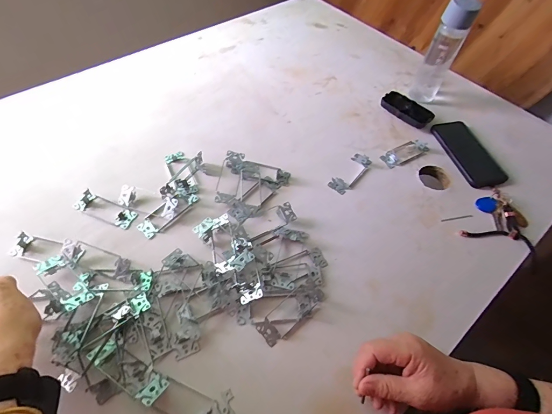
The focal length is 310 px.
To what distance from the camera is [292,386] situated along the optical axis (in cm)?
39.3

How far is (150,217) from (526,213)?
2.103 ft

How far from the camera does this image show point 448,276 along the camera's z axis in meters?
0.47

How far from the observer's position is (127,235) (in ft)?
1.64

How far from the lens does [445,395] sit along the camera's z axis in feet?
1.09

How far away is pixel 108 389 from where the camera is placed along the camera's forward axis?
1.255 ft

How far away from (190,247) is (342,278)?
0.24m

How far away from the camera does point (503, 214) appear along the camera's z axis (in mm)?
520

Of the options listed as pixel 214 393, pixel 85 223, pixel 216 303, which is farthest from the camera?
pixel 85 223

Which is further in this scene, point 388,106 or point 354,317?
point 388,106

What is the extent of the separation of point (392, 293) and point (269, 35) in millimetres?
696

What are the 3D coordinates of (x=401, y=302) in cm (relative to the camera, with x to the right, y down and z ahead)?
(18.1, 13.8, 45.1)

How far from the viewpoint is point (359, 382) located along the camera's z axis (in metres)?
0.35

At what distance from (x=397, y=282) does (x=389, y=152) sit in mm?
258

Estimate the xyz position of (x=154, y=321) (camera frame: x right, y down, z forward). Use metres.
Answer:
(-0.163, 0.154, 0.422)

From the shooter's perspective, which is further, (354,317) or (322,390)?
(354,317)

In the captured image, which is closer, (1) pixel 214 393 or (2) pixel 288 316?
(1) pixel 214 393

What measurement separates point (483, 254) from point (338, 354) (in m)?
0.28

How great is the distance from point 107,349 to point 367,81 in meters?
0.72

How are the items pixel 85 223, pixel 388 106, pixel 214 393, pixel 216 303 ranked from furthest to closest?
pixel 388 106
pixel 85 223
pixel 216 303
pixel 214 393

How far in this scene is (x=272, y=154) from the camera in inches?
23.70

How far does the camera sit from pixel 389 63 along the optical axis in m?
0.77

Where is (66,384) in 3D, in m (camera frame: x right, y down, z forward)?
(-0.244, 0.207, 0.365)
